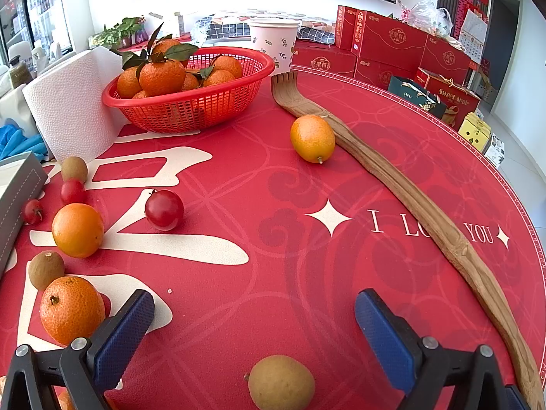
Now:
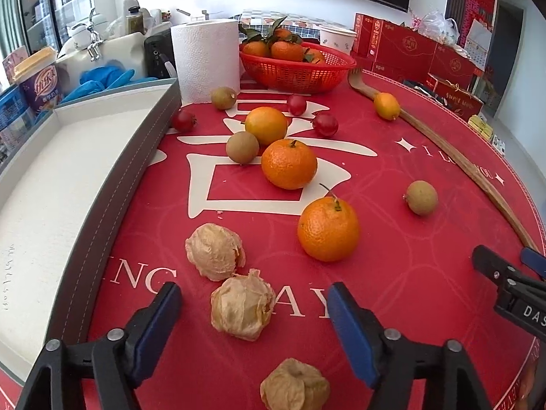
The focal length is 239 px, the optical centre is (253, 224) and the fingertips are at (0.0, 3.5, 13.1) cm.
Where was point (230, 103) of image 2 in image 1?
[80, 176]
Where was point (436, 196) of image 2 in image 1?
[312, 386]
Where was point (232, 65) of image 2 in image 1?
[87, 119]
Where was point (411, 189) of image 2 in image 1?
[257, 372]
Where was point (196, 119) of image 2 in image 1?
[39, 211]
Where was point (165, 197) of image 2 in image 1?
[9, 318]
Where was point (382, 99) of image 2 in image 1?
[301, 130]
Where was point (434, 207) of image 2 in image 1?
[306, 403]
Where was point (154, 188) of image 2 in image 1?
[5, 303]
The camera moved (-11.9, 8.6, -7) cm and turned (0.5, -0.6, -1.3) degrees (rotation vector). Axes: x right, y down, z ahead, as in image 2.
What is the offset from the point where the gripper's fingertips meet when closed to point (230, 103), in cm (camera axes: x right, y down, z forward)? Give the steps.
Same point in image 1: (80, 176)
Lens distortion: too large to triangulate
Depth by eye ≈ 22.9 cm
Right of the camera ≈ -2.5 cm
Down from the camera ≈ -12.8 cm
From the fingertips = (right, down, depth) - fingertips = (-2.5, -12.8, 22.9) - (0.0, 3.5, 13.1) = (-2.5, -16.3, 9.8) cm
Between the fingers? no
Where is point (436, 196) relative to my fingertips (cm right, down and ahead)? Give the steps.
Same point in image 1: (312, 386)
Lens distortion: too large to triangulate
Depth by eye ≈ 14.0 cm
Right of the camera ≈ 13.8 cm
Down from the camera ≈ -2.2 cm
From the fingertips = (right, down, depth) - fingertips = (13.8, -2.2, 14.0) - (0.0, 3.5, 13.1) = (13.8, -5.7, 0.9) cm
Between the fingers? no
